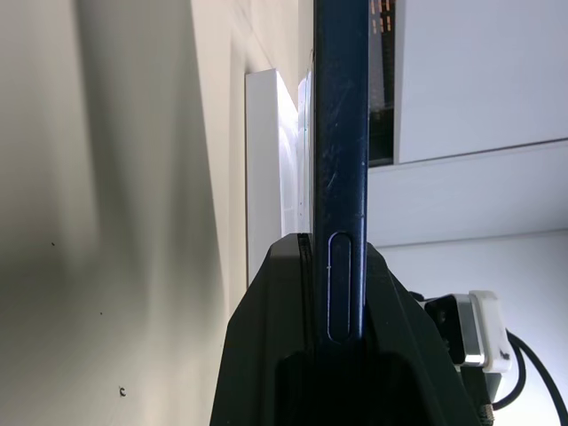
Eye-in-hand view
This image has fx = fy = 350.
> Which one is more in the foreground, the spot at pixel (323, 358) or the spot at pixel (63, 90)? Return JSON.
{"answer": "spot at pixel (323, 358)"}
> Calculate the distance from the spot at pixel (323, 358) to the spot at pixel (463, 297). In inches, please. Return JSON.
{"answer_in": 8.2}
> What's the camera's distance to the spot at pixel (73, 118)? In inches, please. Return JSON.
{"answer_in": 3.8}
